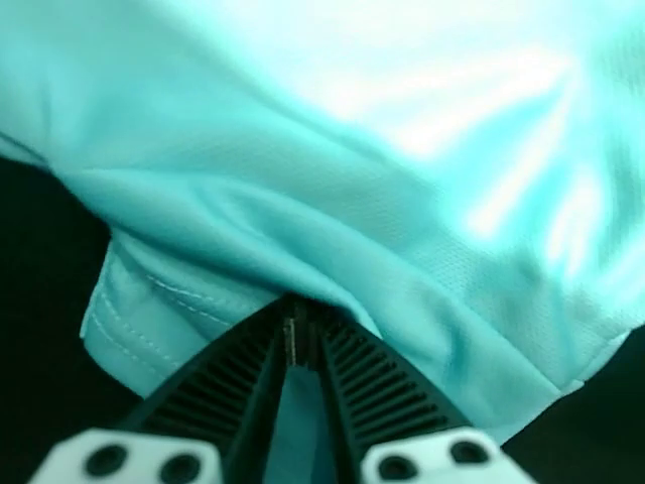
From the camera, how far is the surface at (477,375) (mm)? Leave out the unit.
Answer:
128
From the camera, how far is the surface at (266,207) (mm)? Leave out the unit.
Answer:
116
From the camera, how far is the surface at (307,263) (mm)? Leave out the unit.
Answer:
119
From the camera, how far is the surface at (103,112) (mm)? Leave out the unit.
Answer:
115
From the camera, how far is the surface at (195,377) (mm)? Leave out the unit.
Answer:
95
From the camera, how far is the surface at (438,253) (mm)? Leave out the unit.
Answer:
125
